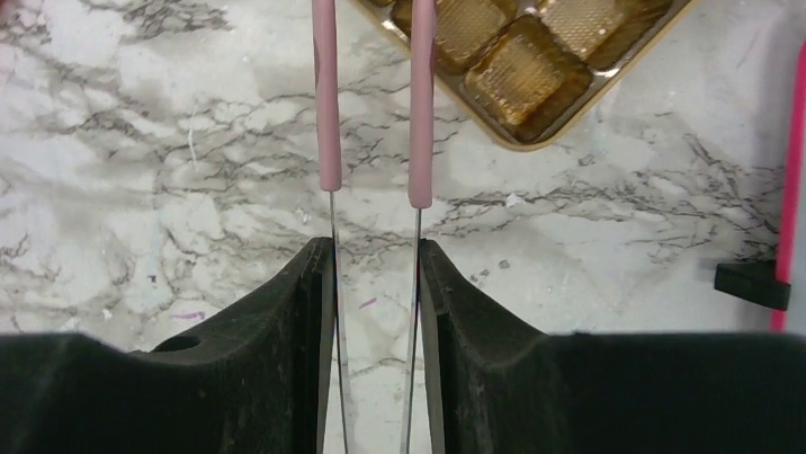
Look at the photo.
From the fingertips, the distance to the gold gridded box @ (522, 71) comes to 148 mm.
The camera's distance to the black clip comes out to 230 mm.
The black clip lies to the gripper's right.
